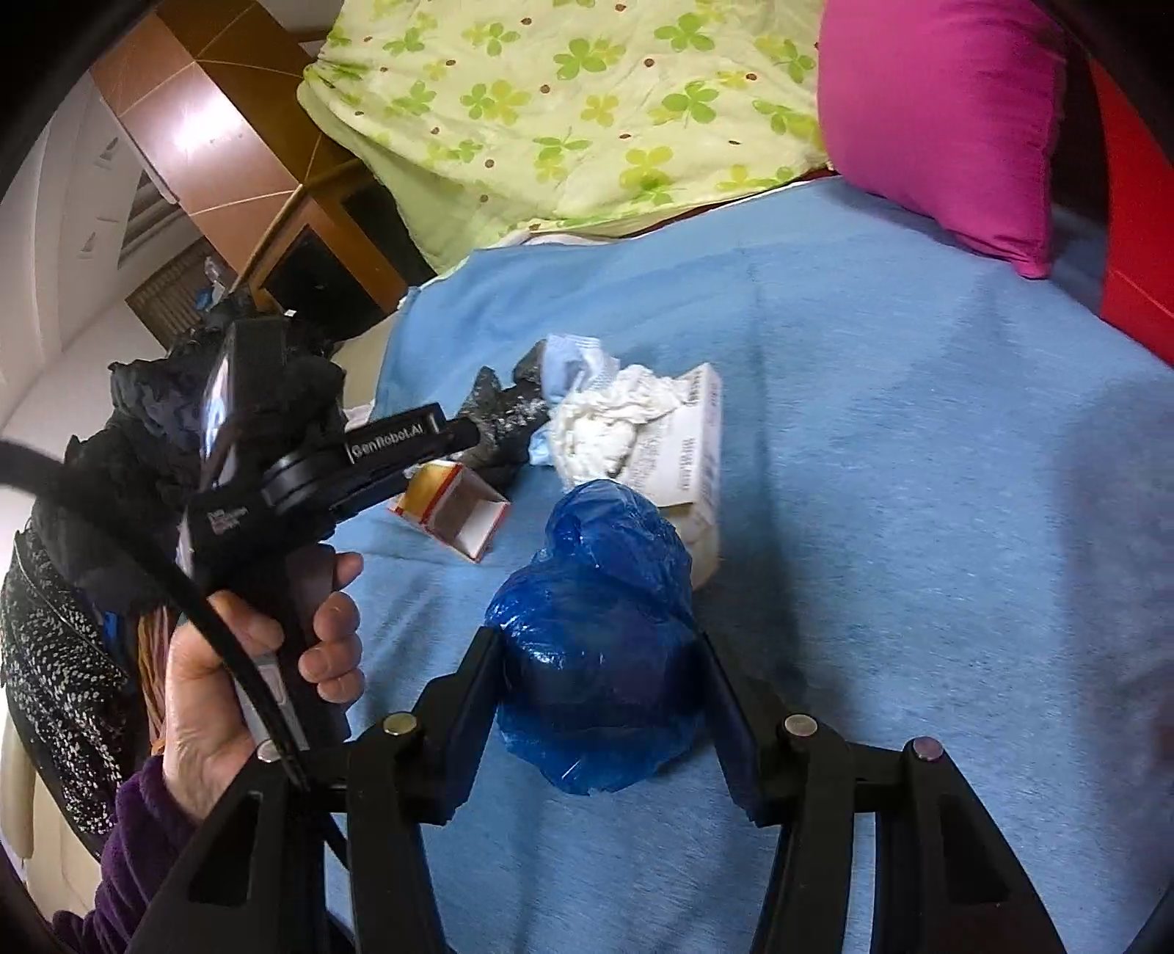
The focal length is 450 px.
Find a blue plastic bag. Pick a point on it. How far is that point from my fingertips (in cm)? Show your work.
Where the fingertips would meet: at (599, 642), depth: about 12.9 cm
Blue plastic bag: at (601, 700), depth: about 10.2 cm
Forward = object depth - fingertip depth = 10.2 - 12.9 = -2.7 cm
Right of the fingertips: about 0.0 cm
Down from the fingertips: about 0.7 cm
Total distance = sqrt(forward^2 + right^2 + down^2) = sqrt((-2.7)^2 + 0.0^2 + 0.7^2) = 2.8 cm
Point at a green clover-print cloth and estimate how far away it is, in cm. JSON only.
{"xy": [478, 160], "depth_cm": 60.8}
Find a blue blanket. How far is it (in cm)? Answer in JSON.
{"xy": [947, 494], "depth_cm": 14.1}
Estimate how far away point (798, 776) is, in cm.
6.3
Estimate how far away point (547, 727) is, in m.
0.10
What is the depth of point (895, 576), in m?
0.14
